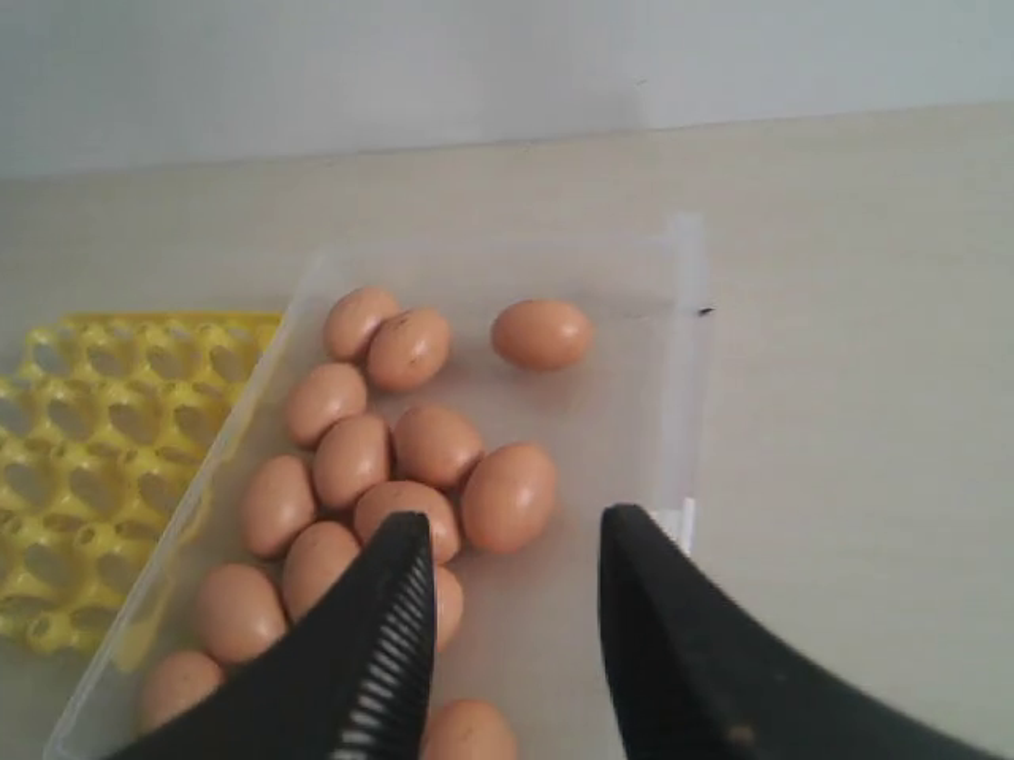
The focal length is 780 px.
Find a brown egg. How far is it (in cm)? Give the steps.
Pixel: (541, 336)
Edge pixels: (491, 334), (591, 334)
Size in the image = 591 - 491 = 100 px
Actual size ≈ 5.7 cm
Depth = focal length * actual size / size in the image = 780 * 5.7 / 100 = 44.5 cm
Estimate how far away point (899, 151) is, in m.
0.533
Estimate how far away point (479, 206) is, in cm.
59.4
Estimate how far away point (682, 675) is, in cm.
7.4
